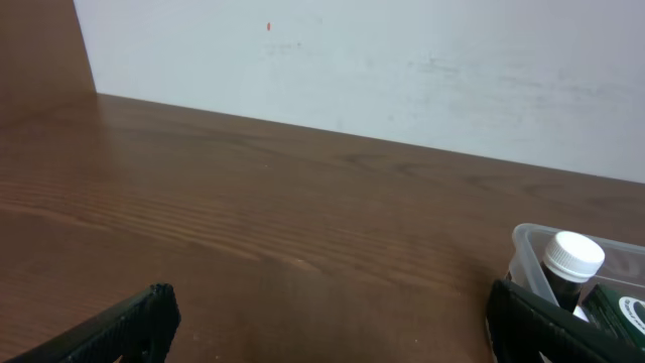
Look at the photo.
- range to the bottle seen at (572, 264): 8.1 inches.
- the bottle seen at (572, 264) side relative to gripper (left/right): Right.
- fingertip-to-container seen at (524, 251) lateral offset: Right: 5.6 inches.
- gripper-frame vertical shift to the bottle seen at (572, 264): Down: 2.6 inches.
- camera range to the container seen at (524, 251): 9.0 inches.
